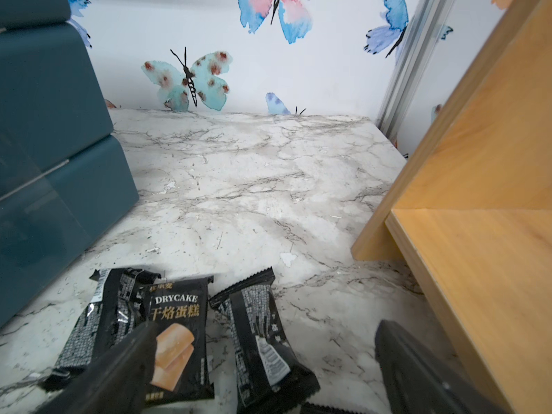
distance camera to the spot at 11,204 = 5.2 inches
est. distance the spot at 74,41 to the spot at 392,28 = 17.4 inches
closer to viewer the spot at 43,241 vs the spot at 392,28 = the spot at 43,241
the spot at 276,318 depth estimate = 6.6 inches
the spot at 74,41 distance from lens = 5.7 inches
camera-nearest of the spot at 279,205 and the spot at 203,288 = the spot at 203,288
